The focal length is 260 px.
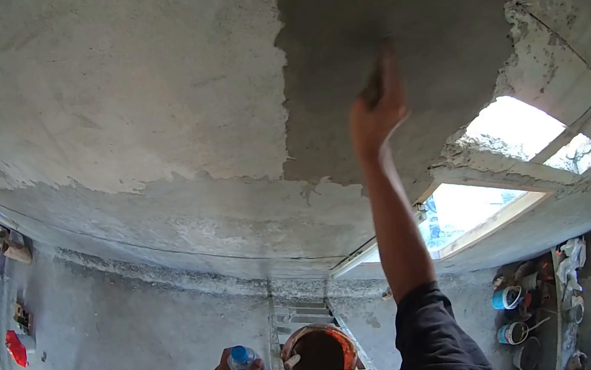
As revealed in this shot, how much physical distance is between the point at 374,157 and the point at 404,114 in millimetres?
74

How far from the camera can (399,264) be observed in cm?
35.5

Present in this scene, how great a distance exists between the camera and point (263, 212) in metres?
0.970

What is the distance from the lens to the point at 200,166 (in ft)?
2.234

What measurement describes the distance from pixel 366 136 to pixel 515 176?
75.6cm

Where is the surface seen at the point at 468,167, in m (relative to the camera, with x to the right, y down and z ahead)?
(0.520, -0.056, 0.667)

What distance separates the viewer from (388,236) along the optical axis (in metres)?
0.360

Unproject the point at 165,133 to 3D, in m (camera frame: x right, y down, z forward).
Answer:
(-0.300, -0.121, 0.547)

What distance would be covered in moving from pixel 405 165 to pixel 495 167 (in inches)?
12.95

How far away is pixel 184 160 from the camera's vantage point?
2.145ft

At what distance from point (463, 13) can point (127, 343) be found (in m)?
3.035

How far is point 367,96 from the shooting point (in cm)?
30.8

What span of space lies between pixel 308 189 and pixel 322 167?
0.401 ft

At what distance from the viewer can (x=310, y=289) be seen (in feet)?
7.907

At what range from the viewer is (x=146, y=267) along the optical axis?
223.1 centimetres

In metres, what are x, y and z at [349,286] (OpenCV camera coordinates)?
(0.549, 1.021, 2.483)

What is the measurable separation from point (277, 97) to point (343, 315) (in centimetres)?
233.5

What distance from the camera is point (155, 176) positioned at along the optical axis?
722 millimetres
